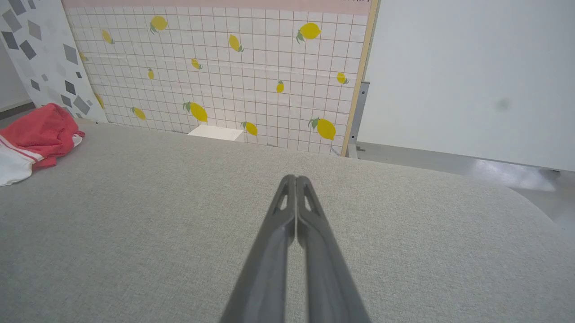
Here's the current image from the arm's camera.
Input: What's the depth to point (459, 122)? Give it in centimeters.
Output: 100.5 centimeters.
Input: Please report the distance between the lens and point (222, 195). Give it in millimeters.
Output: Roughly 326 millimeters from the viewpoint.
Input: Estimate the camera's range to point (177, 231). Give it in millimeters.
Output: It's roughly 270 millimeters from the lens.
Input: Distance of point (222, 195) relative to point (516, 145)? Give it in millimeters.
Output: Roughly 1365 millimeters in a straight line.
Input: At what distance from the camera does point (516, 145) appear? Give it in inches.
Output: Maybe 39.4 inches.
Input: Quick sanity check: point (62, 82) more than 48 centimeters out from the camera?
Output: yep
